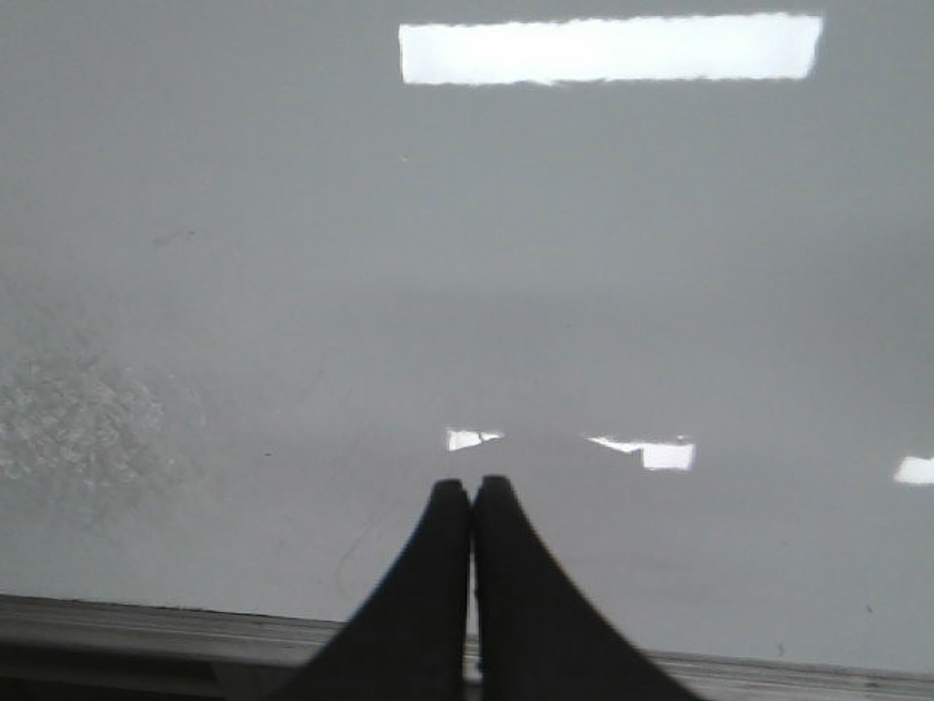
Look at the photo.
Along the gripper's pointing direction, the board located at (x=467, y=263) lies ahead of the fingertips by 19.9 cm.
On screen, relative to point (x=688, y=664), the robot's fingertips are higher.
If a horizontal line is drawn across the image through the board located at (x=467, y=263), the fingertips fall below it.
